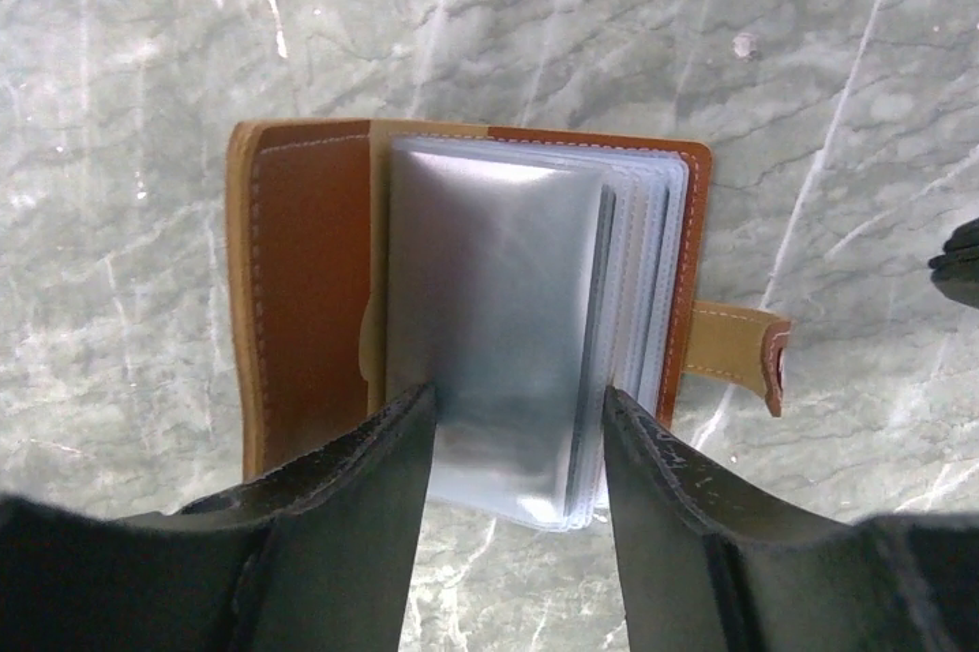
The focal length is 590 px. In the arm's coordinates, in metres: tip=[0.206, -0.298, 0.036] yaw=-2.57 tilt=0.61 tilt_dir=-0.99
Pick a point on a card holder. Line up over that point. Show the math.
Card holder: pixel (312, 221)
Going straight down, the gripper lands at: (518, 397)
Offset right in the picture ~ -0.042 m
Offset up in the picture ~ 0.045 m
Picture right, in the arm's axes = (cos(yaw), sin(yaw)) = (cos(-2.57), sin(-2.57)) = (-0.841, -0.541)
Picture up, in the arm's axes = (-sin(yaw), cos(yaw)) = (0.541, -0.841)
Move = offset right * picture right + offset up * picture up = -0.042 * (-0.841, -0.541) + 0.045 * (0.541, -0.841) = (0.060, -0.015) m
New position = tip + move = (0.206, -0.298) + (0.060, -0.015) = (0.266, -0.313) m
Distance to move = sqrt(0.060**2 + (-0.015)**2) = 0.062 m
Lined up to begin with (within 0.02 m)? 0.062 >= 0.02, so no
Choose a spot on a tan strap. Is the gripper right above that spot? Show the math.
Tan strap: pixel (738, 337)
Going straight down, the gripper lands at: (518, 397)
Offset right in the picture ~ 0.058 m
Offset up in the picture ~ 0.011 m
Picture right, in the arm's axes = (cos(yaw), sin(yaw)) = (cos(-2.57), sin(-2.57)) = (-0.841, -0.541)
Picture up, in the arm's axes = (-sin(yaw), cos(yaw)) = (0.541, -0.841)
Move = offset right * picture right + offset up * picture up = 0.058 * (-0.841, -0.541) + 0.011 * (0.541, -0.841) = (-0.043, -0.041) m
New position = tip + move = (0.206, -0.298) + (-0.043, -0.041) = (0.163, -0.339) m
Distance to move = sqrt((-0.043)**2 + (-0.041)**2) = 0.059 m
Lined up (within 0.02 m)? 0.059 >= 0.02, so no
